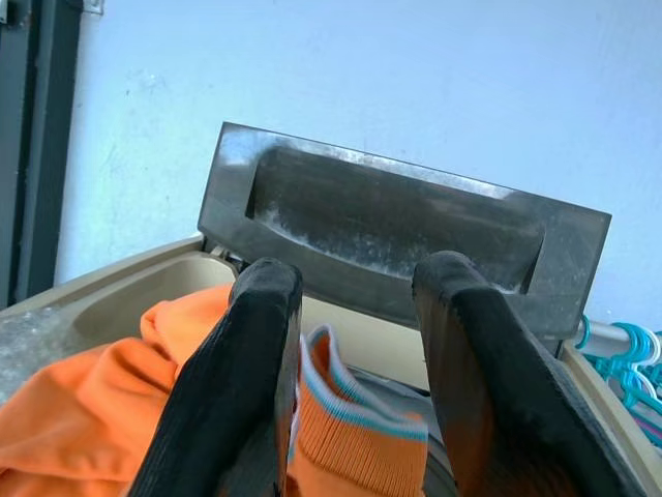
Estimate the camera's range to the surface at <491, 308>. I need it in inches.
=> about 2.8 inches
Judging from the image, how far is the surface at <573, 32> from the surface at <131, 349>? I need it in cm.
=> about 65.4 centimetres
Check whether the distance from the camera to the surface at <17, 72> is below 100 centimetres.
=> yes
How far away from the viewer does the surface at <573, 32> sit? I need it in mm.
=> about 572 millimetres
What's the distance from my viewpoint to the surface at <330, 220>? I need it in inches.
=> about 19.0 inches
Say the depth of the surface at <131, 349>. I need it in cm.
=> about 22.3 centimetres
